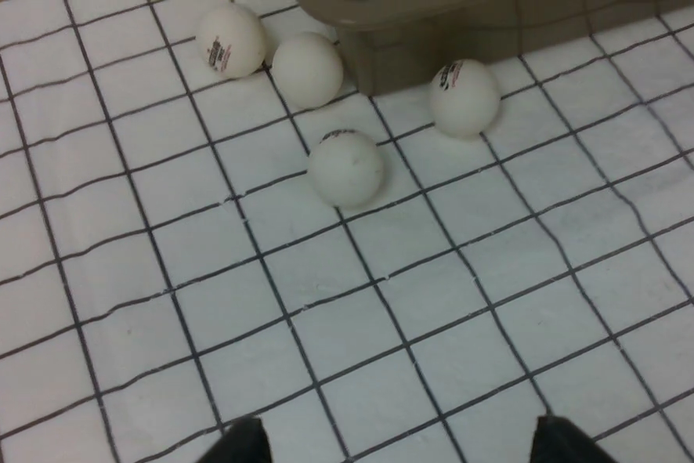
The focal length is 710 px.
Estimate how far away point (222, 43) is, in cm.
39.4
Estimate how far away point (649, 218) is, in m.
0.385
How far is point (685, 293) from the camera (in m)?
0.367
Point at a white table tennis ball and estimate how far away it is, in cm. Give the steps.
Pixel: (463, 85)
Edge pixels: (464, 59), (464, 137)
Span in the image = 137 - 59 = 78 px
Real span ≈ 4.1 cm
Depth = focal length × real span / span in the image = 710 × 4.1 / 78 = 37.3 cm
